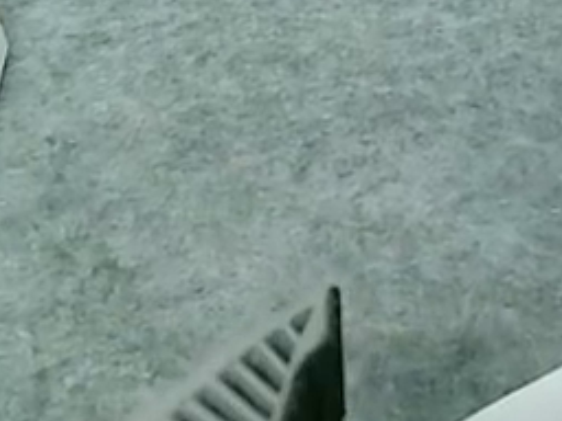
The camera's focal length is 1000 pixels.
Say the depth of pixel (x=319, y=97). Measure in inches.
9.0 inches
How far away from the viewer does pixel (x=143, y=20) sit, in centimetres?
24.9 centimetres
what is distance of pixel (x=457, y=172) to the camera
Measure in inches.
8.4 inches
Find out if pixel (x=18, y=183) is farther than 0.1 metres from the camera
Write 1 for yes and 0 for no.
1
